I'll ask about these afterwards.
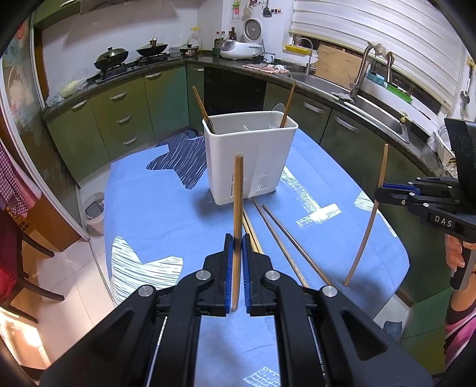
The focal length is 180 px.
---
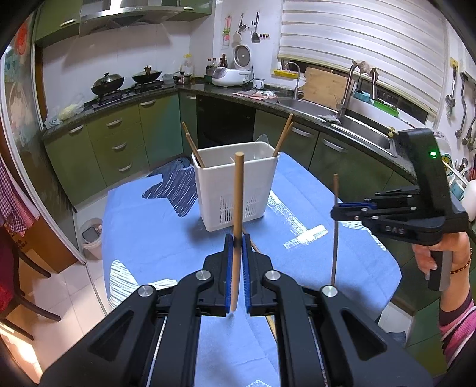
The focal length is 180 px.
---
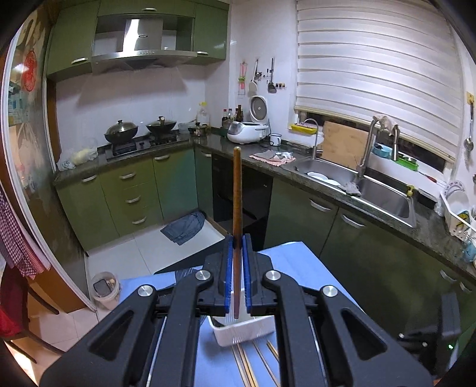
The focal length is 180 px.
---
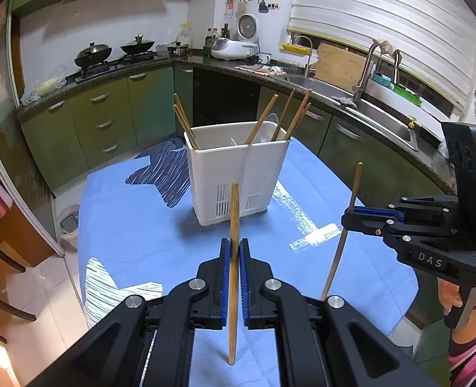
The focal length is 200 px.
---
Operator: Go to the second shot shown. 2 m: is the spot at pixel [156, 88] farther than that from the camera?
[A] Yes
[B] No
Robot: [B]
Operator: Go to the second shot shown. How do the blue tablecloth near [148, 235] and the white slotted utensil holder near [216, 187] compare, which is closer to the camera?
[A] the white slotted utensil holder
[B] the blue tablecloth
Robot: [A]
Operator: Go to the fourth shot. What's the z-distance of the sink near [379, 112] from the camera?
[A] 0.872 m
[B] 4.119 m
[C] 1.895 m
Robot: [A]
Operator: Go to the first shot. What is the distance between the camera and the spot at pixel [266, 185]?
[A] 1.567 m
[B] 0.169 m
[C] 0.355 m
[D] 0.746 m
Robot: [C]
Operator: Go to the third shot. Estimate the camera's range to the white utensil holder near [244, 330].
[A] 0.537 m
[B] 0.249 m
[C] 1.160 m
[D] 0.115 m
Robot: [B]
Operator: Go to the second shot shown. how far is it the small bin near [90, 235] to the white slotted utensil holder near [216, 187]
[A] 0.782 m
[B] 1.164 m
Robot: [B]
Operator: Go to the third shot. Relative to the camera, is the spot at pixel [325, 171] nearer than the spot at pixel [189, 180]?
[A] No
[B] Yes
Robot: [B]
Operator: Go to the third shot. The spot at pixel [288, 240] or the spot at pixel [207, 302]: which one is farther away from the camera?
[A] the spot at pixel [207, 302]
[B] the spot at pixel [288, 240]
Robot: [B]
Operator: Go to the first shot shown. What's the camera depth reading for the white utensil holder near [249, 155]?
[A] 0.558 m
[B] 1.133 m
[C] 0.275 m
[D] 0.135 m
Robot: [C]
